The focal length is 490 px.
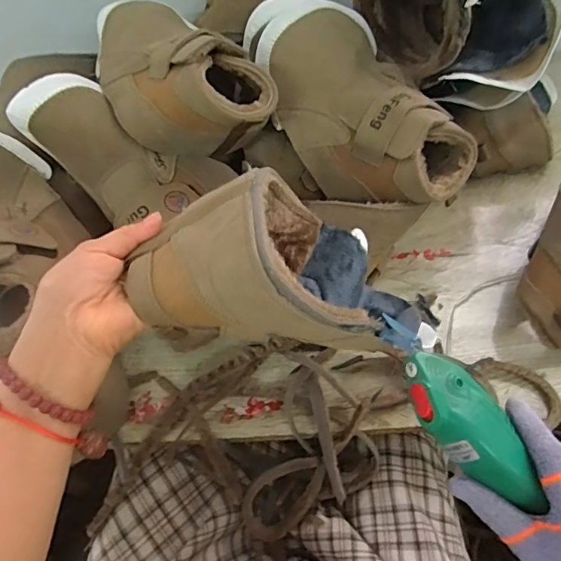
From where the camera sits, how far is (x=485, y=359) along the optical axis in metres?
0.522

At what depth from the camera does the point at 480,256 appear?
0.609m

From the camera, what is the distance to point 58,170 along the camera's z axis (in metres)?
0.592

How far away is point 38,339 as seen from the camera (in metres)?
0.308

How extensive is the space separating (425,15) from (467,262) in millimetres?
360

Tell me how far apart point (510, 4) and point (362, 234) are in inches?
13.84

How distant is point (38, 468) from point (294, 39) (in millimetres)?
482

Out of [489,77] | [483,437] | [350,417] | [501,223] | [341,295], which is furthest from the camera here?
[501,223]

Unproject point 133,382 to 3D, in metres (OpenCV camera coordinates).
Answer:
(-0.163, 0.113, 0.553)

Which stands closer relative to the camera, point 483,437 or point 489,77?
point 483,437

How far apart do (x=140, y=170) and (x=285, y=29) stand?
0.226 metres

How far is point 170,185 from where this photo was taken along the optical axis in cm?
53.6

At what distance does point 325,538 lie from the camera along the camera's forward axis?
19.79 inches

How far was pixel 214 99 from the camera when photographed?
46.1 cm

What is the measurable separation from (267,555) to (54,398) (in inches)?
14.42

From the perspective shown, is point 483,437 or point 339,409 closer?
point 483,437

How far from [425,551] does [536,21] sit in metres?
0.571

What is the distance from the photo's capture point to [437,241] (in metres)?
0.635

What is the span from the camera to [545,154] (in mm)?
666

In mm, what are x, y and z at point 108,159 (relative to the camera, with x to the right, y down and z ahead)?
(-187, -132, 541)

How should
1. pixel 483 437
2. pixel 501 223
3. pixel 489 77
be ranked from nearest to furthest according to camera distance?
pixel 483 437
pixel 489 77
pixel 501 223

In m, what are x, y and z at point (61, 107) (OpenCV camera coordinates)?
(-0.230, -0.182, 0.523)

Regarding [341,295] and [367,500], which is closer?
[341,295]
